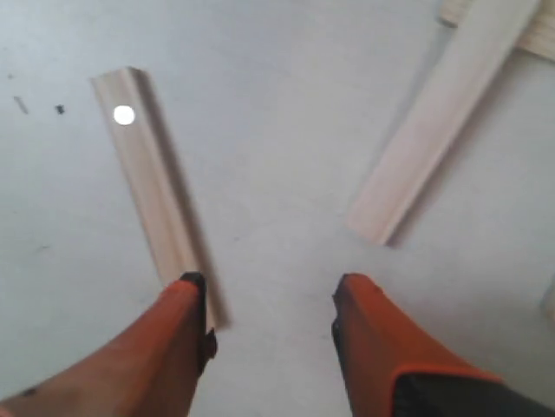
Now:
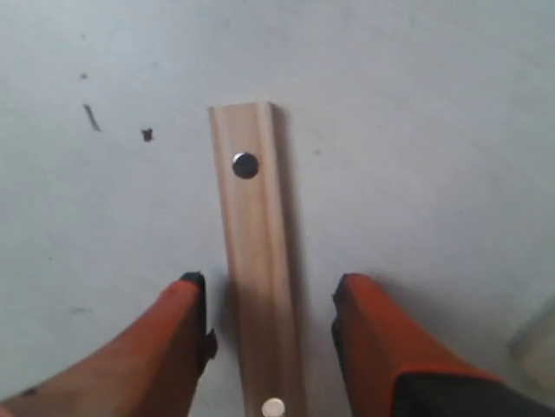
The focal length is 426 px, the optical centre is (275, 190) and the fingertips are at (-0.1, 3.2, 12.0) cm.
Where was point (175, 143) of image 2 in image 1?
[79, 112]
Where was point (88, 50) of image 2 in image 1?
[10, 58]
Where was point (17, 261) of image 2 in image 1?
out of view
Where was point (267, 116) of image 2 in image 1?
[130, 78]
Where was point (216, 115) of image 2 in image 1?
[97, 83]
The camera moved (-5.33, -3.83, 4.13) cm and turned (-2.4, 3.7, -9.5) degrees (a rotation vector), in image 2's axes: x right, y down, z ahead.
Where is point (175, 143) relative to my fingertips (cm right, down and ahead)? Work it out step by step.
Same point in image 1: (79, 112)
Lens distortion: small
Without the rotation = (79, 112) rotated by (2.4, -3.7, 9.5) degrees = (60, 56)
Disparity in x = 60 - 175 = -115 px
Pixels from centre = 60 - 275 = -215 px
Depth = (focal length × move right - pixels from centre × move ahead) / disparity = (426 × (-5.33) - (-215) × 4.13) / (-115) = (-2270.58 - (-887.95)) / (-115) = -1382.63 / (-115) = 12.0 cm
Right of the camera = (x - centre x) × depth / focal length = (175 - 275) × 12.0 / 426 = -2.8 cm
Down from the camera = (y - centre y) × depth / focal length = (143 - 190) × 12.0 / 426 = -1.3 cm
From the fingertips = (right, down, depth) - fingertips = (-2.8, -1.3, 12.0) - (-0.1, 3.2, 12.0) = (-2.7, -4.5, 0.0) cm
Is that point where the fingertips would close? no
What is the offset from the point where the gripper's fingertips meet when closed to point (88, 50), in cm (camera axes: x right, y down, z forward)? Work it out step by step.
Same point in image 1: (10, 58)
Lens distortion: small
Without the rotation = (10, 58) rotated by (2.4, -3.7, 9.5) degrees = (-6, -15)
Disparity in x = -6 - 88 = -94 px
Pixels from centre = -6 - 275 = -281 px
Depth = (focal length × move right - pixels from centre × move ahead) / disparity = (426 × (-5.33) - (-281) × 4.13) / (-94) = (-2270.58 - (-1160.53)) / (-94) = -1110.05 / (-94) = 11.8 cm
Right of the camera = (x - centre x) × depth / focal length = (88 - 275) × 11.8 / 426 = -5.2 cm
Down from the camera = (y - centre y) × depth / focal length = (50 - 190) × 11.8 / 426 = -3.9 cm
From the fingertips = (right, down, depth) - fingertips = (-5.2, -3.9, 11.8) - (-0.1, 3.2, 12.0) = (-5.1, -7.1, -0.2) cm
Is that point where the fingertips would close? no
